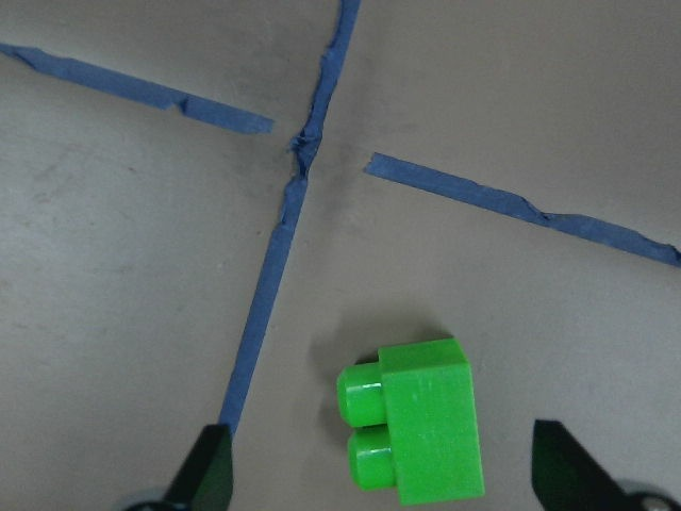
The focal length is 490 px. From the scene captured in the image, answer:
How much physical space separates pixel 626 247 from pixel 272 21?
0.187 meters

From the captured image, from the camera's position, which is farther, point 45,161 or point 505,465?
point 505,465

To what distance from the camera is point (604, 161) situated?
220 mm

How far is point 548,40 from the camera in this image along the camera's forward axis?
8.32 inches

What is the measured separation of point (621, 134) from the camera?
218mm

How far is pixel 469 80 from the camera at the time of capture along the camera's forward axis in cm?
21.5

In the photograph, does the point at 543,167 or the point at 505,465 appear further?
the point at 505,465

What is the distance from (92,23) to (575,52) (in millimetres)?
210

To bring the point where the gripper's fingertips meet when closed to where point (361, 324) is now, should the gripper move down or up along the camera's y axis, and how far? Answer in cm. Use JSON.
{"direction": "up", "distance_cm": 2.5}

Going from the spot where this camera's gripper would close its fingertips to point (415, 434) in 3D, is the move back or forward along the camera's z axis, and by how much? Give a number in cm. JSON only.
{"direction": "forward", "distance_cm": 5.0}

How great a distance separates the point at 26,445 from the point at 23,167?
14.2cm

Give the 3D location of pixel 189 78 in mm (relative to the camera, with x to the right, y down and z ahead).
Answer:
(-67, -78, 218)

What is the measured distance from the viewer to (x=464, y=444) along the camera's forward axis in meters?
0.210

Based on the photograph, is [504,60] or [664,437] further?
[664,437]

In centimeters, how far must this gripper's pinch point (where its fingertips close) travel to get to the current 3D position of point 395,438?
5.5

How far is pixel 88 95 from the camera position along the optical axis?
220 millimetres

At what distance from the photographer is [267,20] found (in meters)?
0.213

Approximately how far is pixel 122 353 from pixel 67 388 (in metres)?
0.035

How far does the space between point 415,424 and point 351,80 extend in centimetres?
15.0

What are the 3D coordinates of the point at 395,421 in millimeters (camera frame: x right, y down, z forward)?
(22, 70, 209)

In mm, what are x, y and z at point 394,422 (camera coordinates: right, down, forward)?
(22, 71, 210)

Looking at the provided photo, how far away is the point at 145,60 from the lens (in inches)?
8.54

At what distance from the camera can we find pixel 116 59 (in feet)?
0.712

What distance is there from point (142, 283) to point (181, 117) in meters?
0.080

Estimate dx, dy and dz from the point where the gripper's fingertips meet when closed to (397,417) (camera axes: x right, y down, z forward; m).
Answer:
(0.011, 0.011, 0.049)
